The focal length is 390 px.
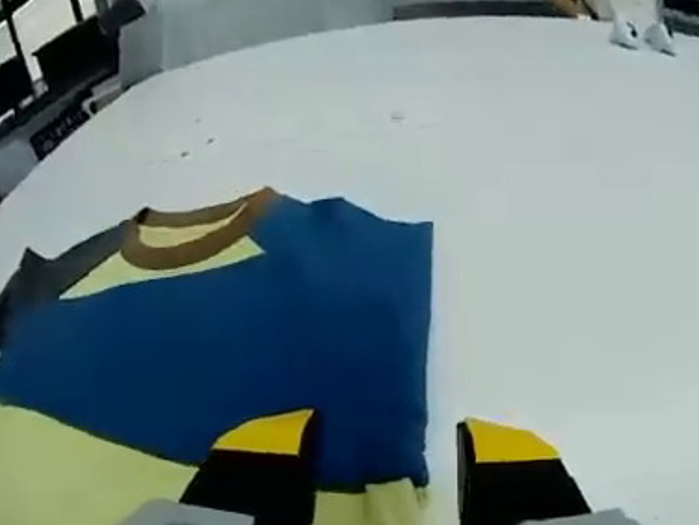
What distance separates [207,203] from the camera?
30.2cm

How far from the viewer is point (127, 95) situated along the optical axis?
79.8cm

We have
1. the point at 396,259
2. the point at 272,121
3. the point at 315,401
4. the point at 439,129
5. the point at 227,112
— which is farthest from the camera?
the point at 227,112

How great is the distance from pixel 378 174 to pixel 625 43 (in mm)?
602

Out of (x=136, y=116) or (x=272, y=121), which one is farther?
(x=136, y=116)

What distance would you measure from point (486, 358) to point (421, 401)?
3.7cm

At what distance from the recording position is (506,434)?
0.090 meters

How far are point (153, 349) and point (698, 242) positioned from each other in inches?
12.95

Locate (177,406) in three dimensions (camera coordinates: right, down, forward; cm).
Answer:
(-8.2, 6.8, 16.4)

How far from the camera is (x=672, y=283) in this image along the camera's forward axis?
0.160 meters

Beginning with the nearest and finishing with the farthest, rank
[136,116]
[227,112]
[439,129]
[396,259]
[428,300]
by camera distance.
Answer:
1. [428,300]
2. [396,259]
3. [439,129]
4. [227,112]
5. [136,116]

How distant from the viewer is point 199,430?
153 millimetres

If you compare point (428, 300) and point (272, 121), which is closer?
point (428, 300)

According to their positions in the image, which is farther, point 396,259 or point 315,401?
point 396,259

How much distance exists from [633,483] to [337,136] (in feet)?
1.097

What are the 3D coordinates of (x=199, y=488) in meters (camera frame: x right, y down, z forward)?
(-0.033, 0.048, 0.070)

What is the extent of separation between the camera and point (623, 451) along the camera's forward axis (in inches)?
4.46

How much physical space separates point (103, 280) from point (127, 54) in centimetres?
223.2

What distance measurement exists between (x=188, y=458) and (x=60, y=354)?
0.436ft

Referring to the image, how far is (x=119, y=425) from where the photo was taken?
0.528 feet

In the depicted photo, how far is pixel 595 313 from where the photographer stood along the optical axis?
0.162 m

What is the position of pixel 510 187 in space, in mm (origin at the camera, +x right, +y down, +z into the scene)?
(108, -50, 245)

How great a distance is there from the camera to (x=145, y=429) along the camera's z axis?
0.158m
